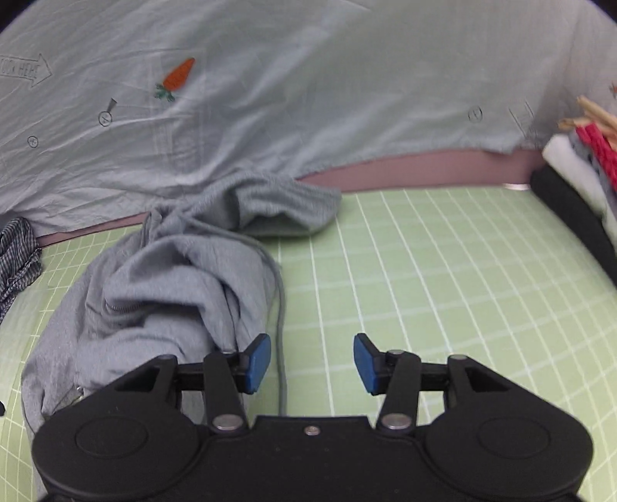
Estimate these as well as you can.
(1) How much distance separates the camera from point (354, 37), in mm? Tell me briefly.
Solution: In this image, the depth of point (354, 37) is roughly 274 millimetres.
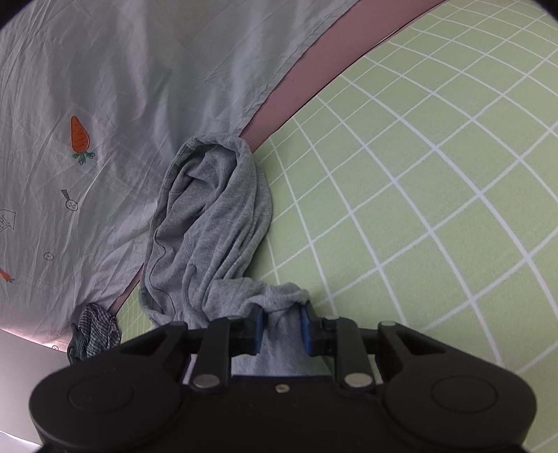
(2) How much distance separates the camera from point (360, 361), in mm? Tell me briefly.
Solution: In this image, the depth of point (360, 361) is roughly 64 millimetres.
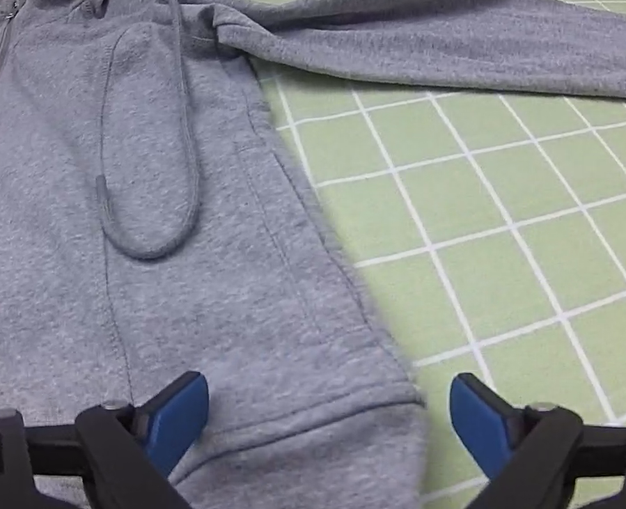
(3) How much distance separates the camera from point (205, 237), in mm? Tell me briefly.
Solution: In this image, the depth of point (205, 237) is roughly 212 millimetres.
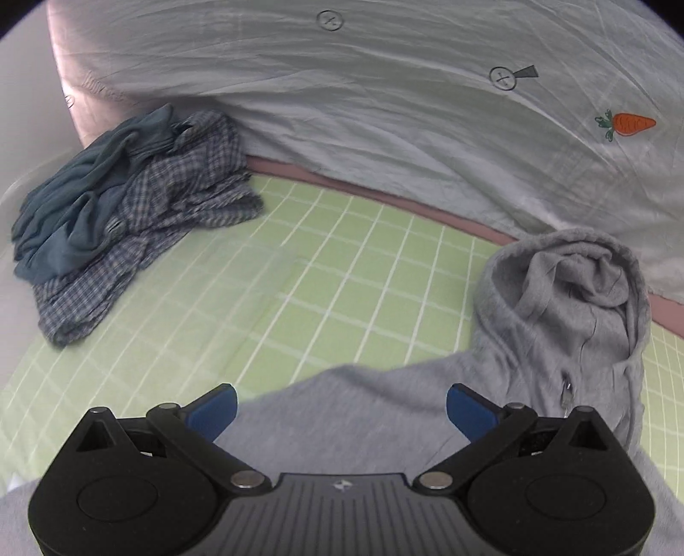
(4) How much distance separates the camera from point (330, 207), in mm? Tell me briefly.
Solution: In this image, the depth of point (330, 207) is roughly 362 millimetres.
